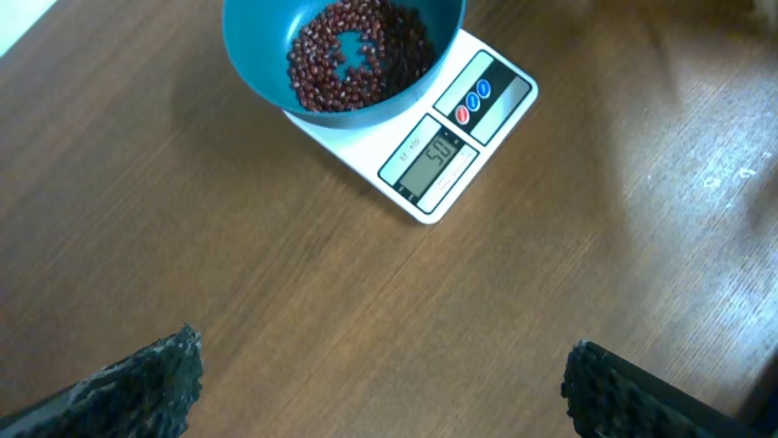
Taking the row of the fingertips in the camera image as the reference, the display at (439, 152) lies above it.
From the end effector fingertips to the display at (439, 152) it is 24.8 cm.
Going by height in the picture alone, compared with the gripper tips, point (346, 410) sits lower.
